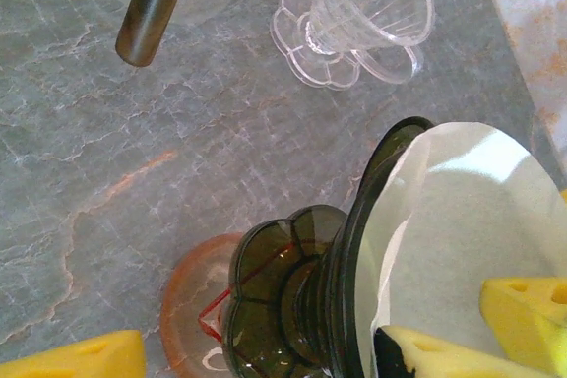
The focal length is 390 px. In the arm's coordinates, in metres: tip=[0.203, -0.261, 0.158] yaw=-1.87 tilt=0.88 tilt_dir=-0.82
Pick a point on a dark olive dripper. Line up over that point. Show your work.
Dark olive dripper: pixel (287, 332)
Going straight down, the gripper lands at: (124, 332)
Error right in the image ~ 0.046 m
Error up in the image ~ 0.002 m
Image right, in the arm's axes = (cos(yaw), sin(yaw)) = (cos(-1.87), sin(-1.87)) = (-0.295, -0.956)
Image up, in the arm's axes = (-sin(yaw), cos(yaw)) = (0.956, -0.295)
Move = error right * image right + error up * image up = 0.046 * (-0.295, -0.956) + 0.002 * (0.956, -0.295) = (-0.012, -0.045) m
New position = tip + move = (0.203, -0.261) + (-0.012, -0.045) = (0.191, -0.306) m
Distance to move = sqrt((-0.012)**2 + (-0.045)**2) = 0.047 m
Lined up to begin with (within 0.02 m)? 0.047 >= 0.02, so no
